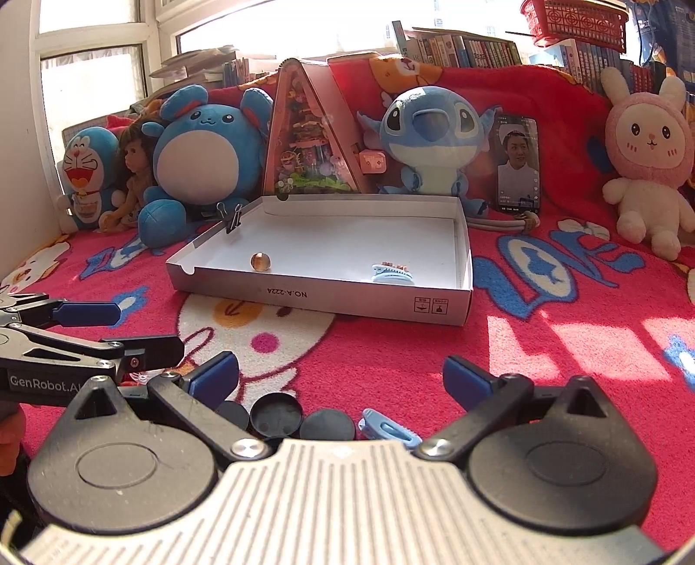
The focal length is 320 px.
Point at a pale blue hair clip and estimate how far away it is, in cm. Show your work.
Position in the image: (392, 273)
Edge pixels: (373, 271), (411, 274)
Size in pixels = √((411 − 373)² + (274 − 271)²) = 38 px
Physical size ≈ 3.6 cm
Depth = focal length × physical size ÷ size in pixels = 320 × 3.6 ÷ 38 = 30.3 cm
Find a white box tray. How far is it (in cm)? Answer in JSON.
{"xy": [322, 244], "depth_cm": 39.1}
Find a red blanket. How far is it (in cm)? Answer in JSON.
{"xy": [565, 300], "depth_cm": 25.3}
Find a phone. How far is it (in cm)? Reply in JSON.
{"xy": [515, 134], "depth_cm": 42.4}
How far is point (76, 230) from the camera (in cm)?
57.3
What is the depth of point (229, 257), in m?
0.380
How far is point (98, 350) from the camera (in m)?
0.116
